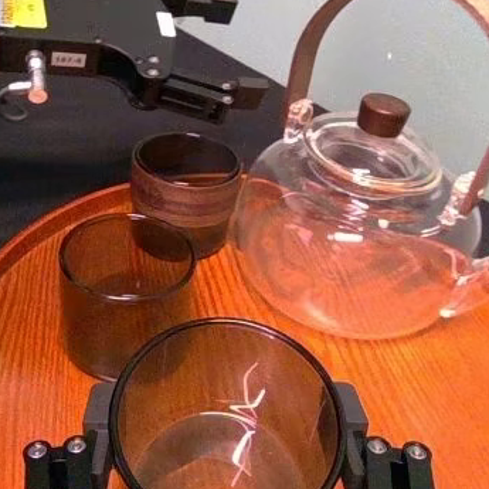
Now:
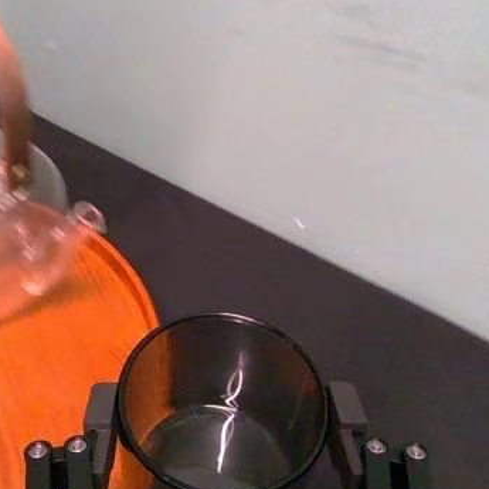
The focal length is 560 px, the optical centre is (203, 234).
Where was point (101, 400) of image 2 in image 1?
on the gripper
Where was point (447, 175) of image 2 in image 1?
out of view
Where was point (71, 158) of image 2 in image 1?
hidden
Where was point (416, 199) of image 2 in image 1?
out of view
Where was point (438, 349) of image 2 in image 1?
out of view
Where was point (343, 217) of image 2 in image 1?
out of view
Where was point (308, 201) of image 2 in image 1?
out of view
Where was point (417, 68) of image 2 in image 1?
out of view
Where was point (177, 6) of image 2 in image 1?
out of view
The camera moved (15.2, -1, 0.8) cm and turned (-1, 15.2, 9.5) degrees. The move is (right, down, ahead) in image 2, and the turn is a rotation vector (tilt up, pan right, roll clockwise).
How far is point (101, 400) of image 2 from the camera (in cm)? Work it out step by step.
Match in image 1: it moves with the camera, so can't triangulate
Estimated depth ≈ 17.0 cm
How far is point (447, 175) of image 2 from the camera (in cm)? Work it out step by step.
Match in image 1: out of view, so can't triangulate
Estimated depth ≈ 36.4 cm
